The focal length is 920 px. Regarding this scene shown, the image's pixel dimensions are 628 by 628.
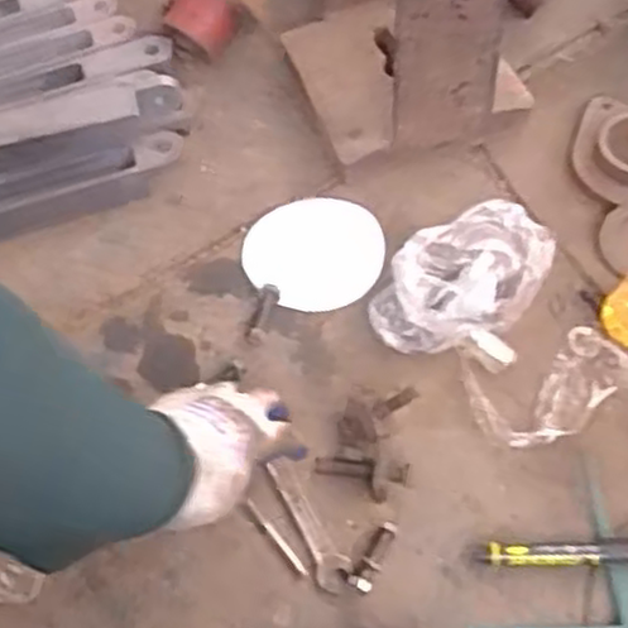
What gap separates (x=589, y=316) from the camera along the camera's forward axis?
834 millimetres

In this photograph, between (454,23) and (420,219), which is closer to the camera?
(454,23)

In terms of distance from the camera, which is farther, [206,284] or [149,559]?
[206,284]

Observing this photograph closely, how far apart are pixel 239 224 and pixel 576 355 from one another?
0.333 m

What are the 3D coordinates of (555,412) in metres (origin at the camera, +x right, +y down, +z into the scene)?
(0.200, 0.082, 0.787)

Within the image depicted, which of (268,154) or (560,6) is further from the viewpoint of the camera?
(560,6)

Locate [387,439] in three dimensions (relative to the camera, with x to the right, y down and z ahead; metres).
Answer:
(0.058, 0.100, 0.754)

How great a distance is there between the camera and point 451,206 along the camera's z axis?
88.6 centimetres

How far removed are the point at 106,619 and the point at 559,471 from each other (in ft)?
1.245

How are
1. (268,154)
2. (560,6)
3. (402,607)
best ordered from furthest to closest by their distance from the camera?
(560,6)
(268,154)
(402,607)

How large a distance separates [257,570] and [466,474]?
18.8cm

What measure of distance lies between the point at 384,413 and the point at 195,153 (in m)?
0.357

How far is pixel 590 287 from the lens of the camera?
33.26 inches

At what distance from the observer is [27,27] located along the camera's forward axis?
0.992 metres

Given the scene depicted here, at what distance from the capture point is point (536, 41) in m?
1.023

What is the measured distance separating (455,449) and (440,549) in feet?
0.282

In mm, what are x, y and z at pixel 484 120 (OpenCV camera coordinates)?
(169, -192, 919)

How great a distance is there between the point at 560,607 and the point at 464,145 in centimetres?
43.6

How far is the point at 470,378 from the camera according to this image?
31.56 inches

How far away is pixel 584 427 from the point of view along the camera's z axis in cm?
77.8

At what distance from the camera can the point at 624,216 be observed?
88.0 cm

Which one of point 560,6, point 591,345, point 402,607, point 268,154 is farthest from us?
point 560,6

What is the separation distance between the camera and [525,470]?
0.775 meters
